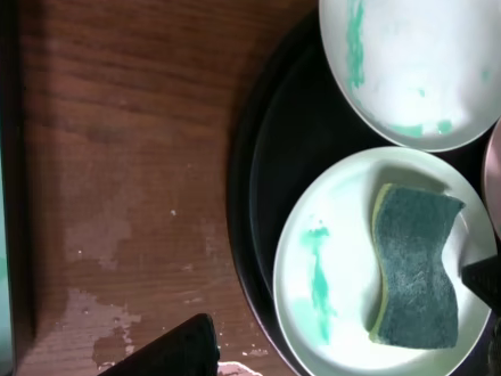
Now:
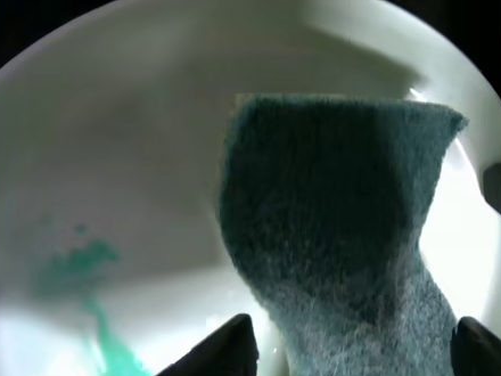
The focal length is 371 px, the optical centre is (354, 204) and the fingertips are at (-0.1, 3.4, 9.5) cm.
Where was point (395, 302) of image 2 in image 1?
[433, 269]
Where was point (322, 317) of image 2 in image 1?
[405, 268]
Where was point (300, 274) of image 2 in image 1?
[401, 248]
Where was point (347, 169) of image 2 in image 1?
[421, 214]
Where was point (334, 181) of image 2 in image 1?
[416, 217]
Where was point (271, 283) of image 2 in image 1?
[390, 251]
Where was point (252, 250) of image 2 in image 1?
[386, 236]
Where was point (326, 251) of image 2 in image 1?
[412, 240]
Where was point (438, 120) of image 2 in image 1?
[455, 203]
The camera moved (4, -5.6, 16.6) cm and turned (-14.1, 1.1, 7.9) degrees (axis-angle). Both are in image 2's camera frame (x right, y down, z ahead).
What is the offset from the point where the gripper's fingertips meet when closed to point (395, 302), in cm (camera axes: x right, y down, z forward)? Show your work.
Same point in image 1: (433, 269)
Lens distortion: small
With the camera's turn undone = (433, 269) rotated by (14.1, -1.1, -7.9) degrees = (427, 166)
Disparity in y = 166 − 302 = -136 px
Pixels from centre = 166 − 204 = -38 px
Depth = (focal length × move down − pixels from centre × move ahead) ÷ disparity = (371 × (-5.6) − (-38) × 16.6) ÷ (-136) = (-2077.6 − (-630.8)) ÷ (-136) = -1446.8 ÷ (-136) = 10.6 cm
Right of the camera = (x − centre x) × depth ÷ focal length = (395 − 354) × 10.6 ÷ 371 = 1.2 cm
Down from the camera = (y − centre y) × depth ÷ focal length = (302 − 204) × 10.6 ÷ 371 = 2.8 cm
Offset = (right, down, depth) − fingertips = (1.2, 2.8, 10.6) − (-0.1, 3.4, 9.5) = (1.3, -0.6, 1.1) cm
Would the fingertips close on that exact spot? maybe
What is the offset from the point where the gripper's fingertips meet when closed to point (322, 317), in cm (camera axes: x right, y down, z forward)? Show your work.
Same point in image 1: (405, 268)
Lens distortion: small
With the camera's turn undone = (405, 268) rotated by (14.1, -1.1, -7.9) degrees = (399, 169)
Disparity in y = 169 − 317 = -148 px
Pixels from centre = 169 − 204 = -35 px
Depth = (focal length × move down − pixels from centre × move ahead) ÷ disparity = (371 × (-5.6) − (-35) × 16.6) ÷ (-148) = (-2077.6 − (-581)) ÷ (-148) = -1496.6 ÷ (-148) = 10.1 cm
Right of the camera = (x − centre x) × depth ÷ focal length = (322 − 354) × 10.1 ÷ 371 = -0.9 cm
Down from the camera = (y − centre y) × depth ÷ focal length = (317 − 204) × 10.1 ÷ 371 = 3.1 cm
Offset = (right, down, depth) − fingertips = (-0.9, 3.1, 10.1) − (-0.1, 3.4, 9.5) = (-0.8, -0.3, 0.6) cm
Would the fingertips close on that exact spot? maybe
